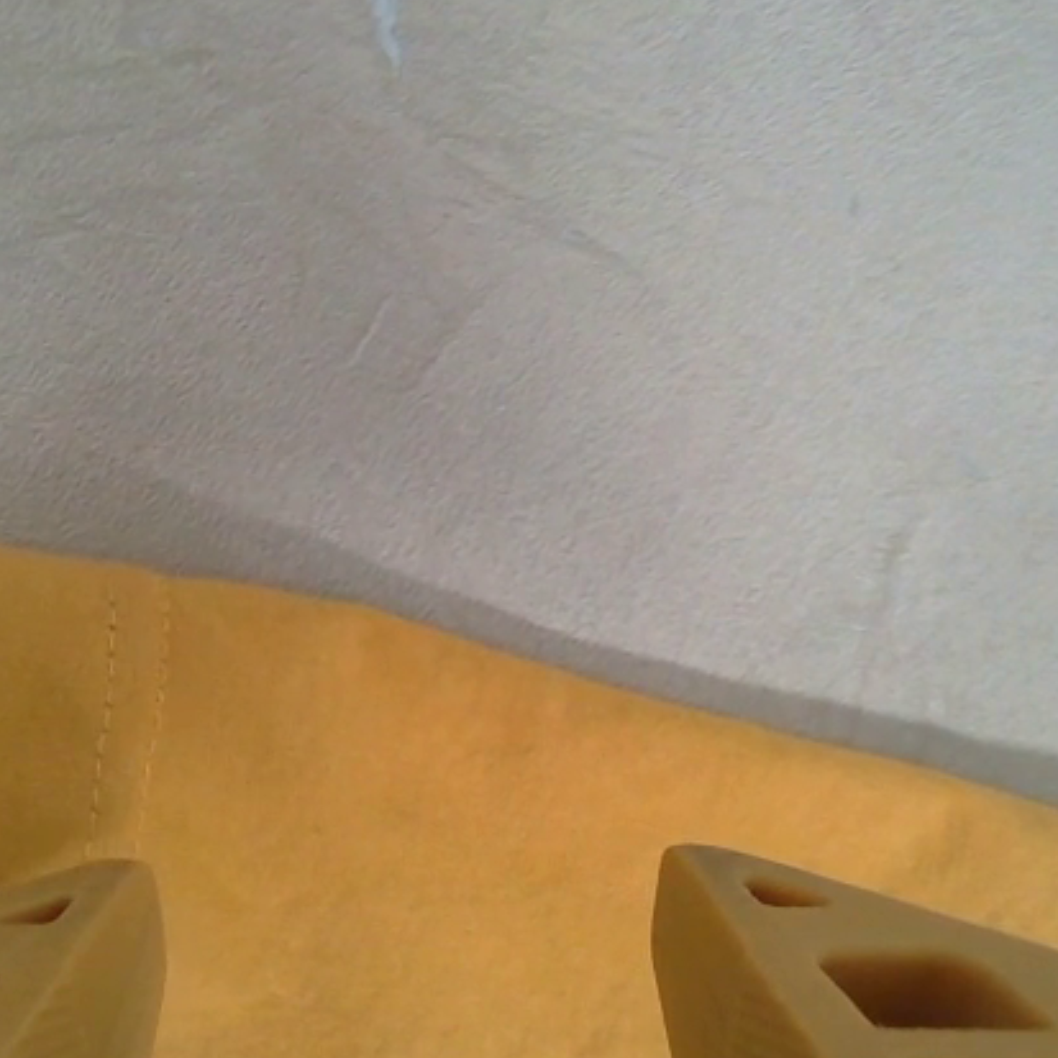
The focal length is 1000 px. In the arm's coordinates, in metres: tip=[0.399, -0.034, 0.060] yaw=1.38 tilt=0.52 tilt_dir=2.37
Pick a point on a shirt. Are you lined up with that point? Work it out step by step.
Shirt: at (354, 767)
Going straight down, the gripper lands at: (313, 786)
Gap right in the image: about 0.005 m
Gap up in the image: about 0.002 m
Image right, in the arm's axes = (cos(yaw), sin(yaw)) = (cos(1.38), sin(1.38)) = (0.190, 0.982)
Image up, in the arm's axes = (-sin(yaw), cos(yaw)) = (-0.982, 0.190)
Move = gap right * image right + gap up * image up = 0.005 * (0.190, 0.982) + 0.002 * (-0.982, 0.190) = (-0.001, 0.005) m
Goal = tip + move = (0.399, -0.034) + (-0.001, 0.005) = (0.398, -0.029) m
Length of the move = sqrt((-0.001)^2 + 0.005^2) = 0.005 m
Lined up (within 0.02 m)? 0.005 < 0.02, so yes
